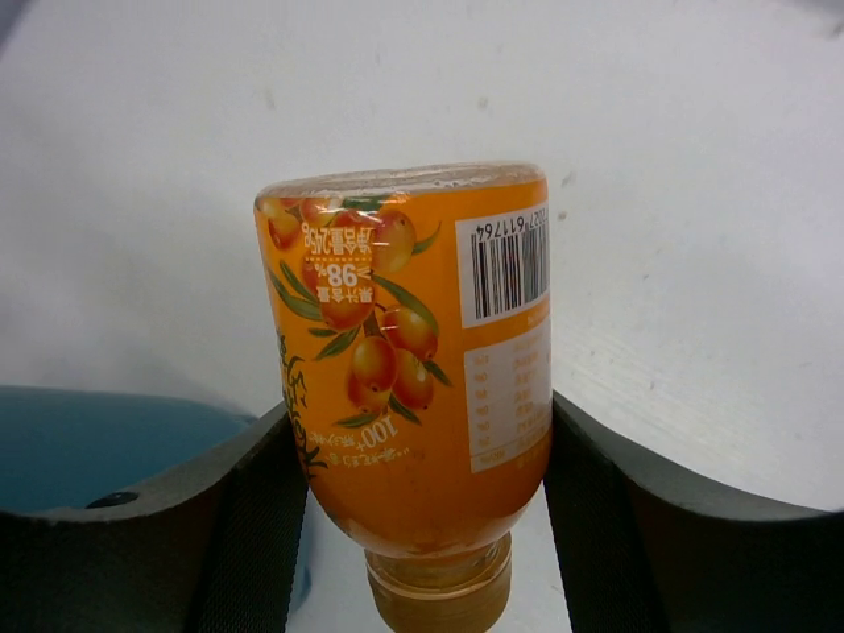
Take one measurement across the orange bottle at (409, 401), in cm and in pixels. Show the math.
Actual span ≈ 5.4 cm
Endpoints: (288, 407), (551, 394)
Span in pixels = sqrt((551 - 288)^2 + (407 - 394)^2) = 263 px
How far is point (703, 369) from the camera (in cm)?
34.9
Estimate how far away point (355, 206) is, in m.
0.08
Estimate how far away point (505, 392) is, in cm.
9.7
